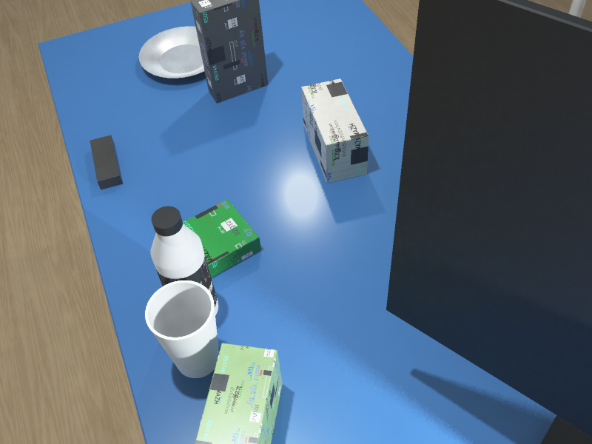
The Euclidean distance from the box @ (231, 46) to the block @ (106, 162) measures 25.7 centimeters.
Of the box @ (231, 46) and the spot at pixel (206, 319), the one in front from the camera's view is the spot at pixel (206, 319).
Of the spot at pixel (62, 390) and the spot at pixel (81, 95), nearest the camera position is the spot at pixel (81, 95).
The camera is separated from the block @ (106, 162) by 93.5 centimeters.
The spot at pixel (232, 87) is farther from the camera than the spot at pixel (217, 268) by 21.3 centimeters.
The depth of the spot at pixel (268, 39) is 113.8 centimeters.
